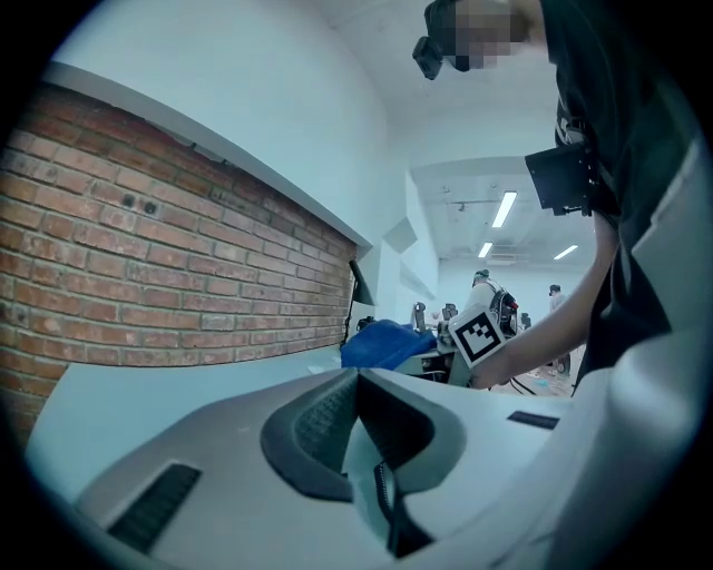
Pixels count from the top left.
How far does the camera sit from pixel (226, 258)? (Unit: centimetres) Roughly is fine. 47 centimetres.
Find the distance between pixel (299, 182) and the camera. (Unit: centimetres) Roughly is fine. 55 centimetres.
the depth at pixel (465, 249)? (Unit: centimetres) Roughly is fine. 500 centimetres.
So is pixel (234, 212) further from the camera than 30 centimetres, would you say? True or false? True.
